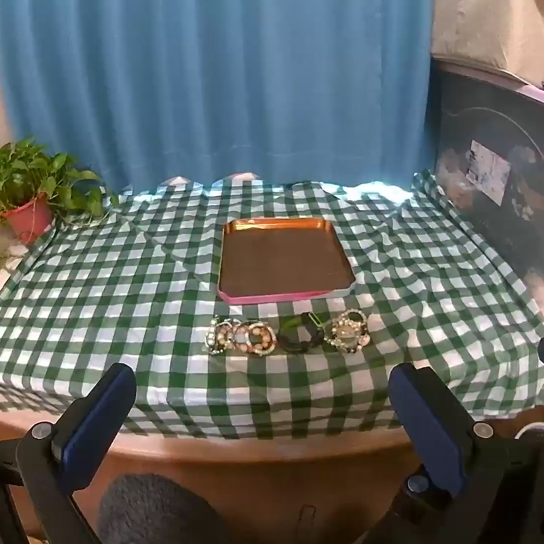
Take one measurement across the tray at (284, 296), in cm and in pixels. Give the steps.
Real span ≈ 25.7 cm
Edge pixels: (221, 263), (345, 254)
Span in the image = √((345 − 221)² + (263 − 254)²) = 124 px
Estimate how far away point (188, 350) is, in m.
0.453
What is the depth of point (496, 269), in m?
0.537
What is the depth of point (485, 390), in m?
0.409
